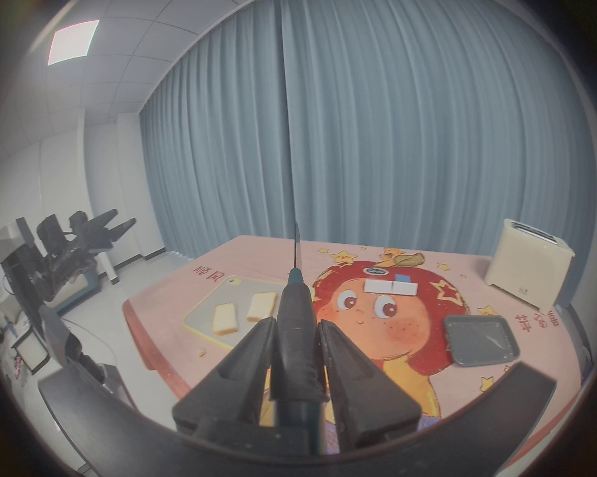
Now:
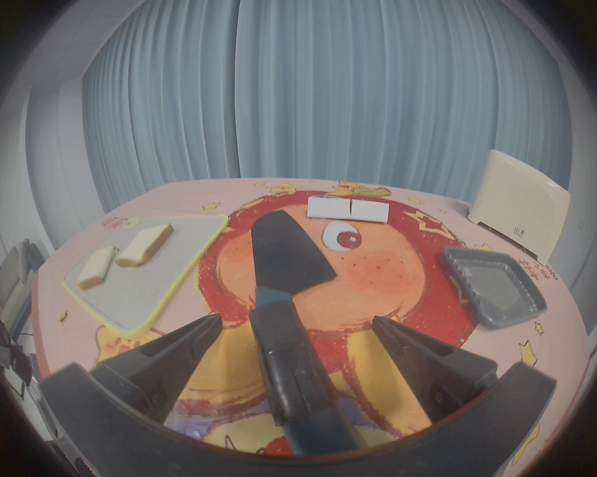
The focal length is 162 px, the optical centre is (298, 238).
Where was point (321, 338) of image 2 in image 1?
[372, 362]
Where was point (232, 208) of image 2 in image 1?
[311, 278]
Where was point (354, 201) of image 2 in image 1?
[395, 279]
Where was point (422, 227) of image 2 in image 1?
[440, 297]
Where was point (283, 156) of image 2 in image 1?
[333, 208]
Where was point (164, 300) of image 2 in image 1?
hidden
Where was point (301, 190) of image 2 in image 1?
[356, 260]
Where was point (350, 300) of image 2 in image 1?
[386, 346]
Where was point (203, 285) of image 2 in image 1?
hidden
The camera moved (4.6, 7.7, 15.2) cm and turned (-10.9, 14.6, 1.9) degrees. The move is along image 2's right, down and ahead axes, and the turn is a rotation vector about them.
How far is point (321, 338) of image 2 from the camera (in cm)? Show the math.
In image 1: (372, 362)
Lens distortion: too large to triangulate
Estimated depth ≈ 9.2 cm
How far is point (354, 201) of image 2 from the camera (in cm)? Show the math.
In image 1: (395, 279)
Lens distortion: too large to triangulate
Estimated depth ≈ 21.6 cm
